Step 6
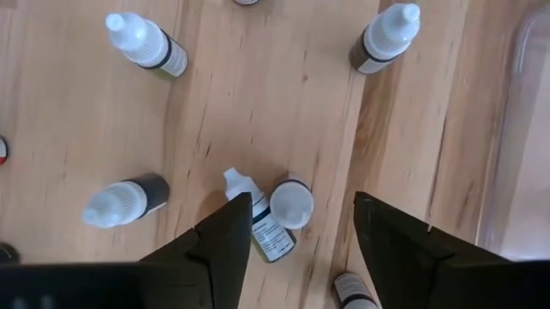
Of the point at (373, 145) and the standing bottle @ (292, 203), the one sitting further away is the point at (373, 145).
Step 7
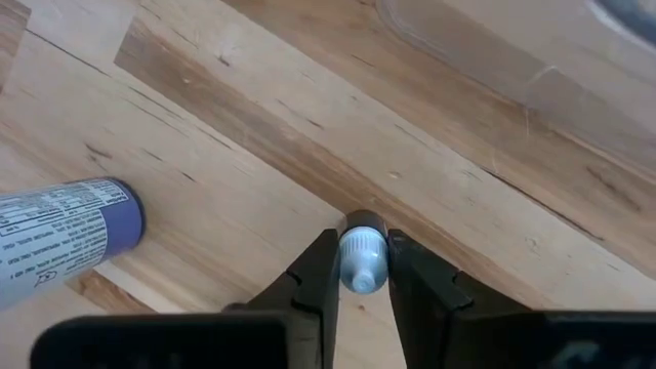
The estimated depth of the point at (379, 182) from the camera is 132 mm.
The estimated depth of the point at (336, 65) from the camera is 126 mm.
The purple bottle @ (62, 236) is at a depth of 107 mm.
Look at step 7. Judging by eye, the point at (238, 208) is 141 mm from the camera.
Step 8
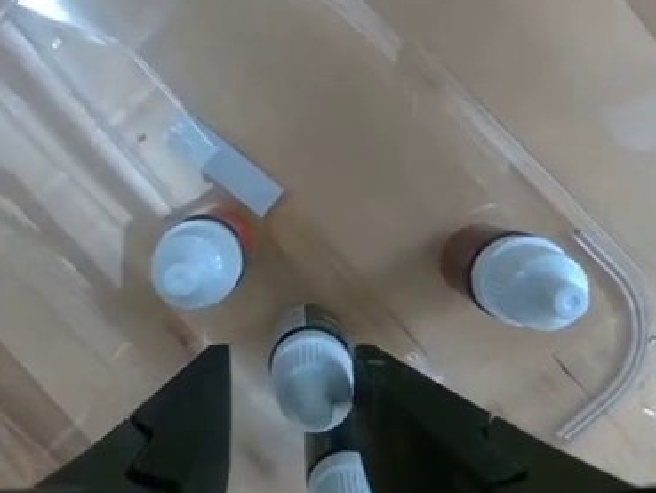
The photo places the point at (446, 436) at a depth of 71 mm.
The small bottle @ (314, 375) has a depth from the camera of 107 mm.
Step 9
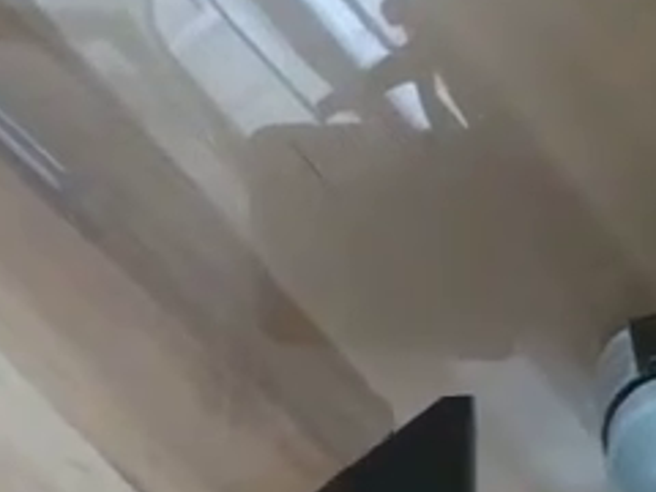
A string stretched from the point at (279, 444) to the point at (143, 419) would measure 22 mm.
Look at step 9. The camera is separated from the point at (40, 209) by 147 mm.
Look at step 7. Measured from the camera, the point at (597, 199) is 123 mm away.
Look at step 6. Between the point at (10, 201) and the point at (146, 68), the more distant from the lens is the point at (10, 201).
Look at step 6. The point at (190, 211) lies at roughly 146 mm from the camera.
